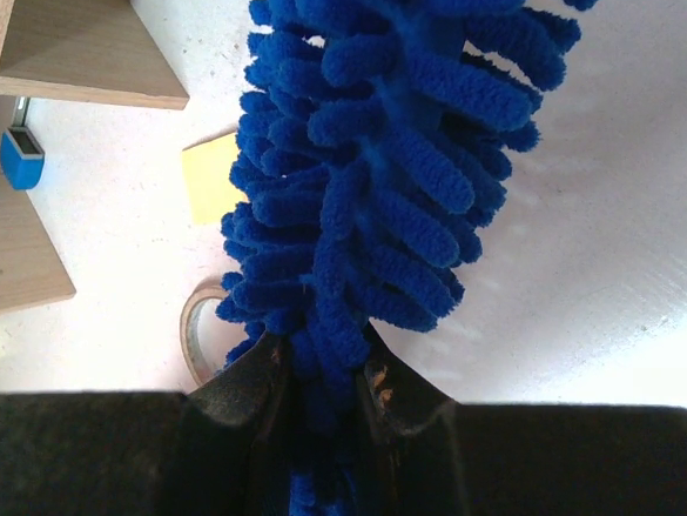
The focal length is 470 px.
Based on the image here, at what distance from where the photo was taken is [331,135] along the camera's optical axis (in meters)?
0.092

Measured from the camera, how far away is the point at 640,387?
189mm

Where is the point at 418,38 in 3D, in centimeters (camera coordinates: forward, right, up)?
(9.0, 1.4, 4.2)

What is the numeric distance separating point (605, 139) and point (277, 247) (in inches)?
5.65

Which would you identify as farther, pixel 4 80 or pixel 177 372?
pixel 177 372

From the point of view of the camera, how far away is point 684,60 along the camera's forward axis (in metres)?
0.166

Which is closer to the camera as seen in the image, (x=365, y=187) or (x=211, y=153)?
(x=365, y=187)

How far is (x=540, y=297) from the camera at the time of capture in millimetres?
205

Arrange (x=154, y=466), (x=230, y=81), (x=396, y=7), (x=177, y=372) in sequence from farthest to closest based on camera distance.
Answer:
(x=177, y=372), (x=230, y=81), (x=396, y=7), (x=154, y=466)

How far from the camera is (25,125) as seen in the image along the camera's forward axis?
1.453 ft

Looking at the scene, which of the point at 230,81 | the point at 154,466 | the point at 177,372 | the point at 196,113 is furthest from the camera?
the point at 177,372

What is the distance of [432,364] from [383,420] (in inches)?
6.92

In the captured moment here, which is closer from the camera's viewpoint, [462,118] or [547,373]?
[462,118]

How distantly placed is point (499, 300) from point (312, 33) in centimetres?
15.2

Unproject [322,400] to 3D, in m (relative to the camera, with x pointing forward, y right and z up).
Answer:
(0.108, -0.005, -0.033)

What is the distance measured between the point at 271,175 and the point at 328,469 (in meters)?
0.072

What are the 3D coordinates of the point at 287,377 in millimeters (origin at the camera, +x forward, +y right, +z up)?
(97, -12, -25)

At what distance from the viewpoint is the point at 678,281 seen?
177mm

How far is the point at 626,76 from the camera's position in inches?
6.91

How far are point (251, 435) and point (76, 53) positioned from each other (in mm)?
279

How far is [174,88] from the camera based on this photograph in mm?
302

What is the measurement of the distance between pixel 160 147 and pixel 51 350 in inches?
12.51

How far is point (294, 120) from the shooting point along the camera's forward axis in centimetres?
10.5
